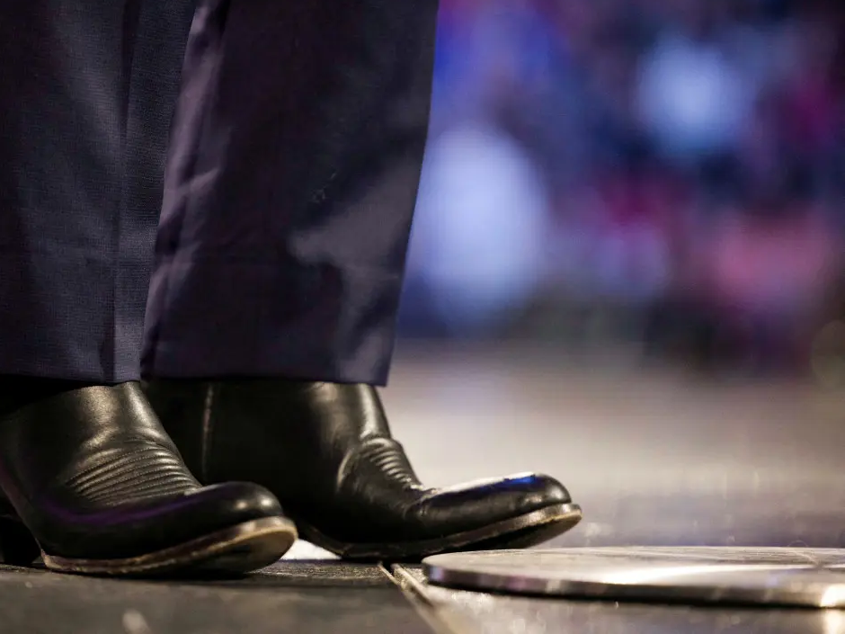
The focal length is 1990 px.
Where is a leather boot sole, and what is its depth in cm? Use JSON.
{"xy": [176, 560], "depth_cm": 124.1}
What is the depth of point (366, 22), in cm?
153.8
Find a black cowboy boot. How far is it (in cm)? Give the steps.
Position in the image: (346, 469)
Edges: (147, 397), (548, 539)
Span in the image = sqrt((548 - 147)^2 + (539 - 397)^2) = 425 px
Physical span: about 31.9 cm
Depth = focal length * physical span / span in the image = 1990 * 31.9 / 425 = 149.4 cm
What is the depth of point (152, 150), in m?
1.34
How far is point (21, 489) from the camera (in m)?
1.32
